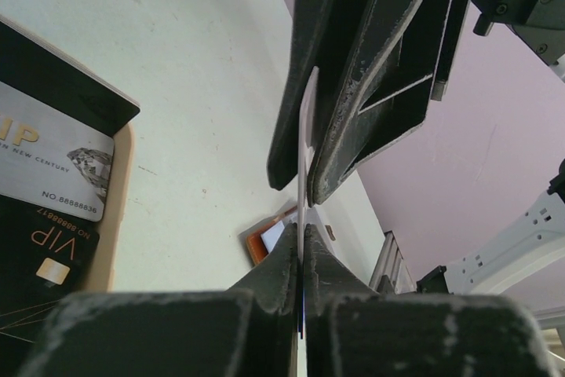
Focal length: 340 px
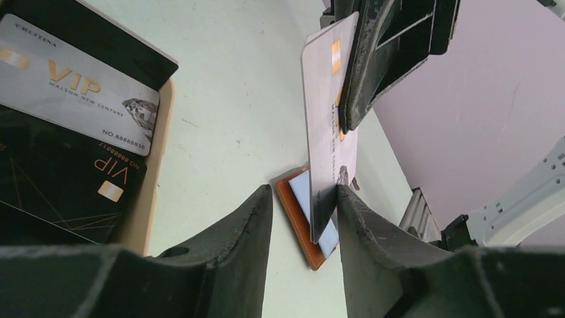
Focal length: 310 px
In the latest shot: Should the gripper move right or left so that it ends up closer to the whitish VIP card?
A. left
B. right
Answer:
A. left
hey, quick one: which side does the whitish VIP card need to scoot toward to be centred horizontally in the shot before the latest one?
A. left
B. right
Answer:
B. right
